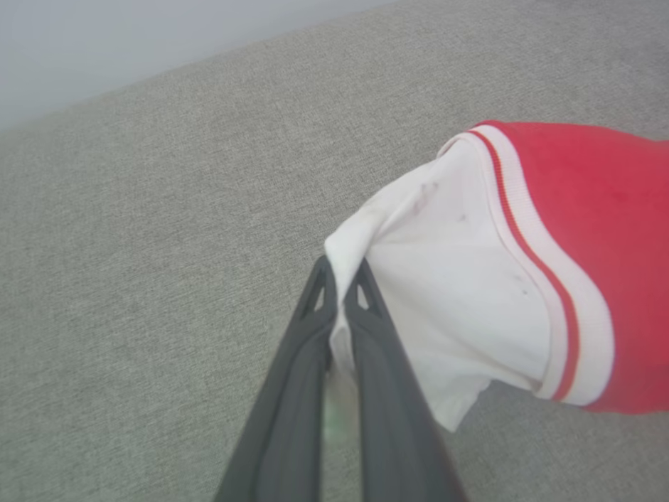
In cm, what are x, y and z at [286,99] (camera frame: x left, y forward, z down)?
(3.6, 25.6, -11.3)

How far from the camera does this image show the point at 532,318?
108 millimetres

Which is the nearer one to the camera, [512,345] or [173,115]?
[512,345]

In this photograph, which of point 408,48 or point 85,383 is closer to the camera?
point 85,383

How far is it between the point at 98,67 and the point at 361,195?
16.08 inches

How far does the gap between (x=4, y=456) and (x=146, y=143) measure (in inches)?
7.82

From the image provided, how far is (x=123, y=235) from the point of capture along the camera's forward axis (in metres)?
0.216

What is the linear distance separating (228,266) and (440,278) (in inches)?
5.00

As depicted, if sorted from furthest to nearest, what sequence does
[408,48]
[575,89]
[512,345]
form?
[408,48], [575,89], [512,345]

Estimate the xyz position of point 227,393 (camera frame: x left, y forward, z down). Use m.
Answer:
(0.051, 0.169, 0.067)

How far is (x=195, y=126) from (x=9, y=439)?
0.209 metres

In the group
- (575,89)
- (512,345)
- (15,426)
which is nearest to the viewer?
(512,345)

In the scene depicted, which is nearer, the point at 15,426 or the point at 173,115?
the point at 15,426

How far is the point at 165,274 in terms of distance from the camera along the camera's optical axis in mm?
200

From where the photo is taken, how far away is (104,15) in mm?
363

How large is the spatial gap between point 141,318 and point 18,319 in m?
0.077

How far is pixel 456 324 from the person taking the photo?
11.1 cm

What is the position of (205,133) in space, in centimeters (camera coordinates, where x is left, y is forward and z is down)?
(9.2, 24.9, -8.4)

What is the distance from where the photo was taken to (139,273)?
203mm

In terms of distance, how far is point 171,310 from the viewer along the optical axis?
19.0 centimetres

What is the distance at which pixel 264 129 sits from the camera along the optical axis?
0.243 m

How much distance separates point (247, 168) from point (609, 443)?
243mm

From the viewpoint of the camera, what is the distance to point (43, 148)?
0.273 m
